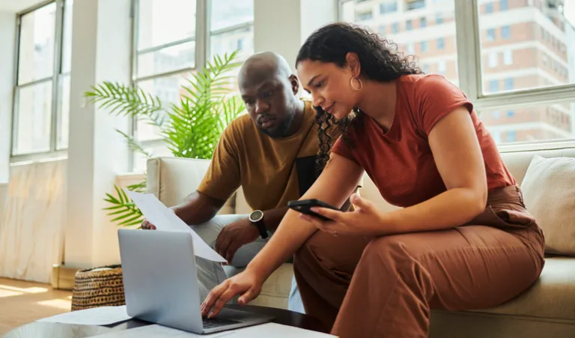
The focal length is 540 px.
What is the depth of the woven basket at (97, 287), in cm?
248.6
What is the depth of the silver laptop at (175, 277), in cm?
97.3
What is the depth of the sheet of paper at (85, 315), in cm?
108.5
